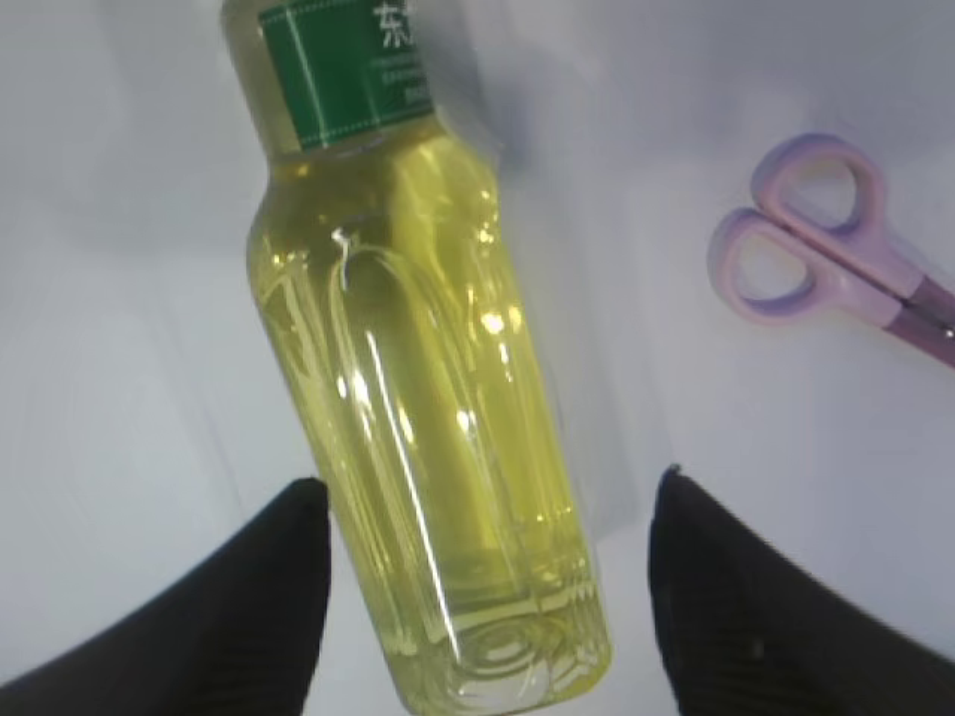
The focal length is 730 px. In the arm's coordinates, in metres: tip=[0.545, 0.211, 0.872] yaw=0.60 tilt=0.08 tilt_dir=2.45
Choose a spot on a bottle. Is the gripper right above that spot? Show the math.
Bottle: at (426, 449)
Going straight down, the gripper lands at: (493, 397)
Error right in the image ≈ -0.015 m
Error up in the image ≈ -0.010 m
Image right, in the arm's axes = (cos(yaw), sin(yaw)) = (cos(0.60), sin(0.60)) = (0.825, 0.565)
Image up, in the arm's axes = (-sin(yaw), cos(yaw)) = (-0.565, 0.825)
Move = error right × image right + error up × image up = -0.015 × (0.825, 0.565) + (-0.010) × (-0.565, 0.825) = (-0.007, -0.017) m
New position = tip + move = (0.545, 0.211) + (-0.007, -0.017) = (0.538, 0.194) m
Distance to move = √((-0.007)² + (-0.017)²) = 0.018 m
Lined up (within 0.02 m)? 0.018 < 0.02, so yes
